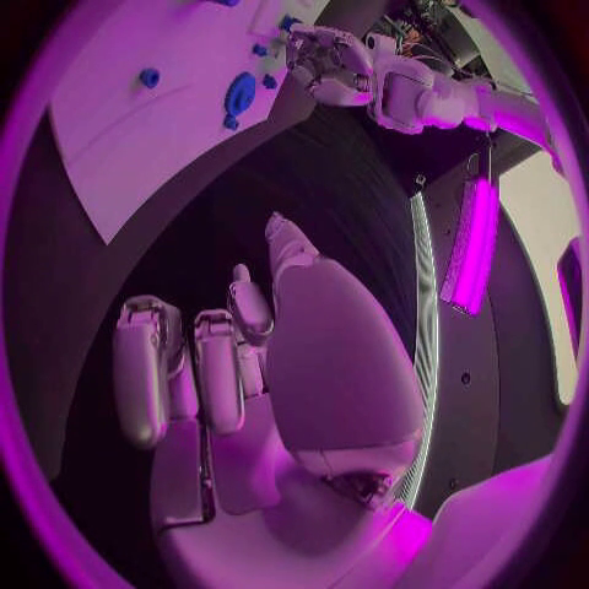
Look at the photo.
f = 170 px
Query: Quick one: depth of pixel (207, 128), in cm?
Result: About 18.5 cm.
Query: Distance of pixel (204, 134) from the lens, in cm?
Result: About 18.8 cm.
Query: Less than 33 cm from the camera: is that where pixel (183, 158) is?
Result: Yes.
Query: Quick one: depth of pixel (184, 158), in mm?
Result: About 187 mm.
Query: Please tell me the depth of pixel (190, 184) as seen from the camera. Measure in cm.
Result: About 25.7 cm.
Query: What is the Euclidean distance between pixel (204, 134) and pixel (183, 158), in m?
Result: About 0.044 m.
